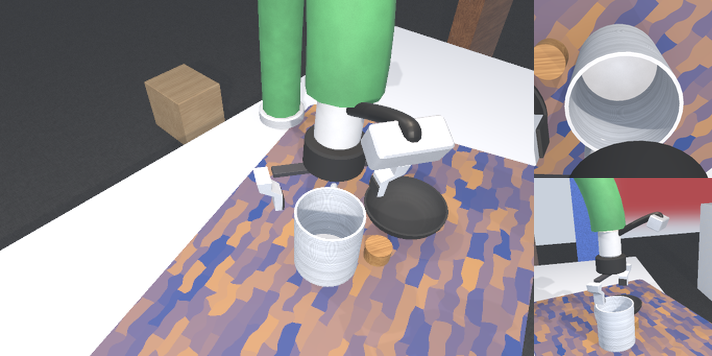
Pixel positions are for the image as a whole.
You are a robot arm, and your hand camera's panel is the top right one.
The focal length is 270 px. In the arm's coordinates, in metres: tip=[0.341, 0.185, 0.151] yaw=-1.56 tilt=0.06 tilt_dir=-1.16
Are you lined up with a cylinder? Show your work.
Cylinder: at (548, 59)
Where the gripper would land: (622, 67)
Gap right in the image ≈ -0.073 m
Gap up in the image ≈ 0.014 m
Image right, in the arm's axes = (cos(yaw), sin(yaw)) = (cos(-1.56), sin(-1.56)) = (0.011, -1.000)
Image up, in the arm's axes = (-sin(yaw), cos(yaw)) = (1.000, 0.011)
Move = gap right × image right + gap up × image up = -0.073 × (0.011, -1.000) + 0.014 × (1.000, 0.011) = (0.013, 0.073) m
Target = tip + move = (0.341, 0.185) + (0.013, 0.073) = (0.354, 0.258) m
Length of the move = √(0.013² + 0.073²) = 0.074 m
Lined up (within 0.02 m)? 0.074 ≥ 0.02, so no
